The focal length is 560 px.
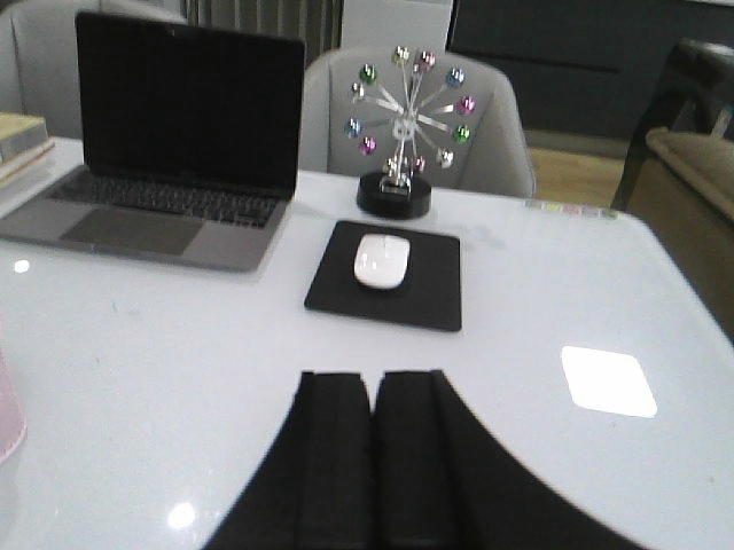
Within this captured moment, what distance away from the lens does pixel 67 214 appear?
26.40 inches

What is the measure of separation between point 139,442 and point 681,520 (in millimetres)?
403

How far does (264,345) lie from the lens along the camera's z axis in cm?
52.8

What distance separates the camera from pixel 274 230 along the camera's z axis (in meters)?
0.691

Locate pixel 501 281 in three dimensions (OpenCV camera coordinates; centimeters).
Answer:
(16.3, 2.3, 66.4)

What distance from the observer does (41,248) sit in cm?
62.3

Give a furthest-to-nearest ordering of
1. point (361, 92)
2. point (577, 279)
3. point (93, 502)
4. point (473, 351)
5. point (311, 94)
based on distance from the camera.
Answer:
point (311, 94) → point (361, 92) → point (577, 279) → point (473, 351) → point (93, 502)

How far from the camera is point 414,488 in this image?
0.273 ft

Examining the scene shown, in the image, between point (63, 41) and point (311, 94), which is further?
point (63, 41)

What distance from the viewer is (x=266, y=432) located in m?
0.444

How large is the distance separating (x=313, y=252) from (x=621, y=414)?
365 mm

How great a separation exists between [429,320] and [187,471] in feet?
0.907

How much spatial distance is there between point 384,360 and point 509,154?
0.523 metres

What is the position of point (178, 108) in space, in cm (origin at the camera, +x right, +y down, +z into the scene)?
(-24.8, -20.6, 76.1)

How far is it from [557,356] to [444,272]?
6.49 inches

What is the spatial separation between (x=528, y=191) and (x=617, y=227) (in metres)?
0.145

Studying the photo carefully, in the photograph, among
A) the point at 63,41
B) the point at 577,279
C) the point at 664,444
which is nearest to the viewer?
the point at 664,444

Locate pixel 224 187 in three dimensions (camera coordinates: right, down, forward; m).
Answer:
(-0.191, -0.103, 0.777)

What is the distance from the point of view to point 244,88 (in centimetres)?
74.3

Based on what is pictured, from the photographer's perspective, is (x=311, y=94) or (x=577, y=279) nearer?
(x=577, y=279)

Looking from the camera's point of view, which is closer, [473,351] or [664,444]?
[664,444]

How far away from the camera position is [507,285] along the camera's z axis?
65.6 cm

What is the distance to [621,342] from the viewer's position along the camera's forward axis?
58.9 centimetres
